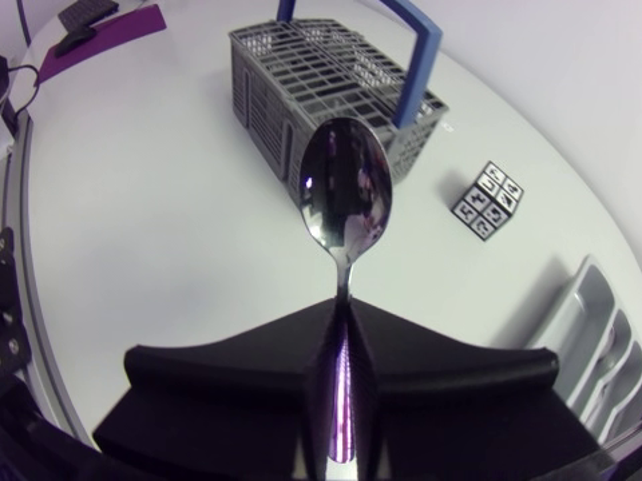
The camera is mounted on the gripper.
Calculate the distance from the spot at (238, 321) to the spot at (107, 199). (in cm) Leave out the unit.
21.5

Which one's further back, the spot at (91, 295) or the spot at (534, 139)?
spot at (534, 139)

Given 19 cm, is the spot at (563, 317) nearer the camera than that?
no

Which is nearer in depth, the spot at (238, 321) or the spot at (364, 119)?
spot at (364, 119)

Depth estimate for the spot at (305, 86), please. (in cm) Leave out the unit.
23.8

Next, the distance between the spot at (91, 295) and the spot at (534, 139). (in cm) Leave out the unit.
75.9

